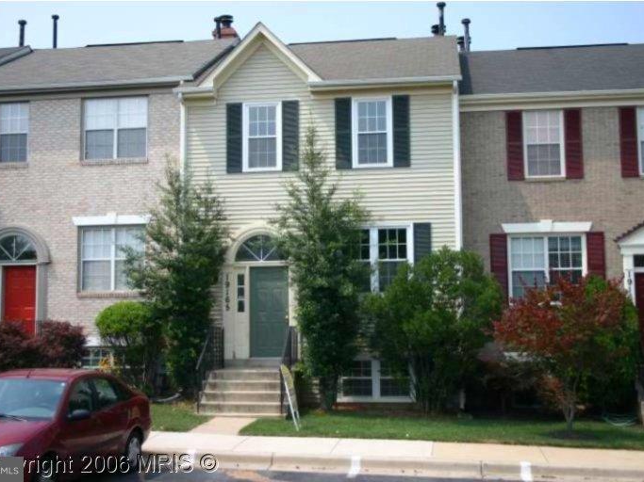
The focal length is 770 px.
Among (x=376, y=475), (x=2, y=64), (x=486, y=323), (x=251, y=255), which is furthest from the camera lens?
(x=2, y=64)

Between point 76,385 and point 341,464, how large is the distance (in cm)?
392

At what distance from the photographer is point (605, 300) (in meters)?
12.7

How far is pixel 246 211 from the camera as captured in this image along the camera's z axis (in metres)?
17.5

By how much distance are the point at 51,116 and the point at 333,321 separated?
8.93 meters

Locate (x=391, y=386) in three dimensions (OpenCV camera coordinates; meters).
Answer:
(1.51, 3.15, 16.69)

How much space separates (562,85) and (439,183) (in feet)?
12.6

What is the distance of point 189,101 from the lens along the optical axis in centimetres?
1787

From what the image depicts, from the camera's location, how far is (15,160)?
18.8 metres

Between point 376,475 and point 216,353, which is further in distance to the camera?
point 216,353

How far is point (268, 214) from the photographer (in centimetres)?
1736

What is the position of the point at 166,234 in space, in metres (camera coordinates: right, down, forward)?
(-3.33, -0.13, 16.39)

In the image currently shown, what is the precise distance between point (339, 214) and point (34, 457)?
339 inches

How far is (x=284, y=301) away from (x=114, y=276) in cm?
413

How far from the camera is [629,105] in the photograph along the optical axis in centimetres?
1742

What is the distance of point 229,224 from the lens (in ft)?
57.2

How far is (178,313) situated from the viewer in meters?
16.3

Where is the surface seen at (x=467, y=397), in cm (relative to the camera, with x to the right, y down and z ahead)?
(310, 336, 1652)

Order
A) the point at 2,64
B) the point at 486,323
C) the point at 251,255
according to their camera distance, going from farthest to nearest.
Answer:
1. the point at 2,64
2. the point at 251,255
3. the point at 486,323

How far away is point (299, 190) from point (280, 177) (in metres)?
1.45

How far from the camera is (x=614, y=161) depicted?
17.3 meters

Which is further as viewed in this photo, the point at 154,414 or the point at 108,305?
the point at 108,305
